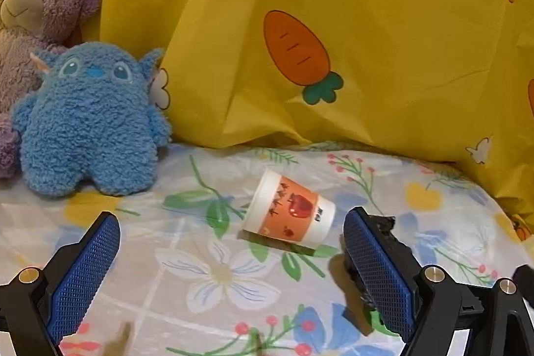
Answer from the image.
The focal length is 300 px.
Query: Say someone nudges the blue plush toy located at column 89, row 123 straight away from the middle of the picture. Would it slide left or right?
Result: Left
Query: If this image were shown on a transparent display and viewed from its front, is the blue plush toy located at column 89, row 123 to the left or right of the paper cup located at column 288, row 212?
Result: Left
